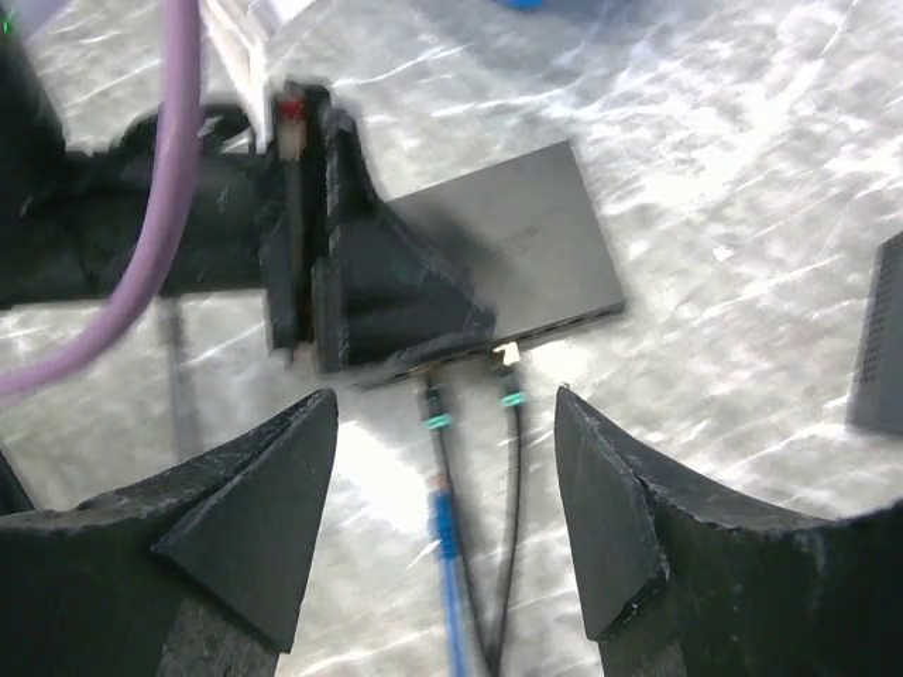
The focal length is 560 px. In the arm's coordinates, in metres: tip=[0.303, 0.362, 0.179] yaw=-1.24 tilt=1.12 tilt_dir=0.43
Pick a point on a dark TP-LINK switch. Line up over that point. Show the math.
Dark TP-LINK switch: pixel (876, 405)
Where the gripper would land: (515, 436)
Error right in the image ≈ 0.171 m
Error up in the image ≈ 0.010 m
Image right, in the arm's axes = (cos(yaw), sin(yaw)) = (cos(-1.24), sin(-1.24)) = (0.325, -0.946)
Image up, in the arm's axes = (-sin(yaw), cos(yaw)) = (0.946, 0.325)
Move = error right * image right + error up * image up = 0.171 * (0.325, -0.946) + 0.010 * (0.946, 0.325) = (0.065, -0.159) m
Goal = tip + move = (0.303, 0.362) + (0.065, -0.159) = (0.368, 0.203) m
Length of the move = sqrt(0.065^2 + (-0.159)^2) = 0.172 m
Lined up already (within 0.02 m)? 0.172 >= 0.02, so no
